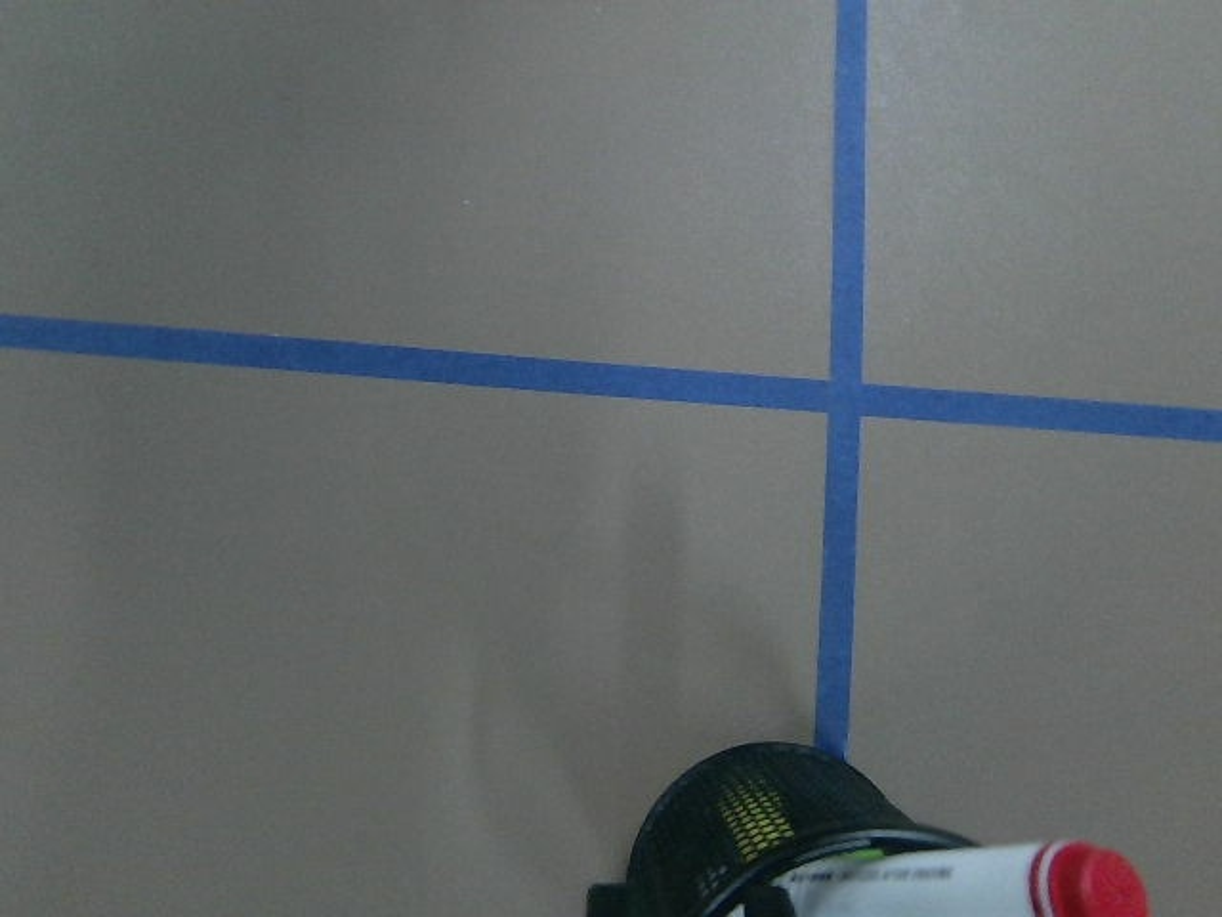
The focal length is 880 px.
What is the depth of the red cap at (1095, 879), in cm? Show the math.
True size ≈ 1.3 cm
Edges: (1047, 879), (1140, 879)
Size in the image = 1140 - 1047 = 93 px
Depth = focal length × true size / size in the image = 880 × 1.3 / 93 = 12.3 cm
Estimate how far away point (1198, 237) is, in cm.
27.8
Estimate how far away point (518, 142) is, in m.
0.274
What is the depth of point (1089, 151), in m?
0.280
